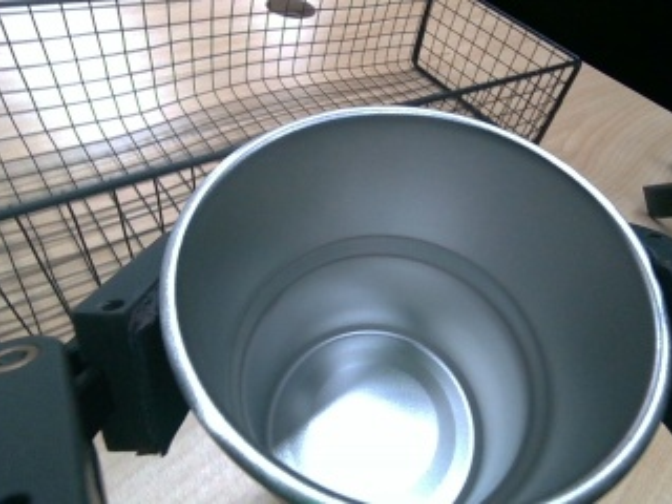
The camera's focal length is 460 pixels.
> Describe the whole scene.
A black gripper holds an open, empty metal cup, seen from above so that its shiny bottom is visible. Behind it, a black wire basket sits on a light wood surface. The top right corner of the view is dark.
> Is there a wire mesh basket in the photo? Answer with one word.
Yes
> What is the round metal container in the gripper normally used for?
Holding drinks
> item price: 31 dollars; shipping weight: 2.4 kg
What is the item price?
The item price is 31 dollars.
> As seen in the photo, which lies farther from the camera: the surface at (381,200) or the surface at (7,280)?
The surface at (7,280)
> Guess how far the shiny steel cup at (412,316) is from the lens. Answer in mm. No need to be exact.
117 millimeters
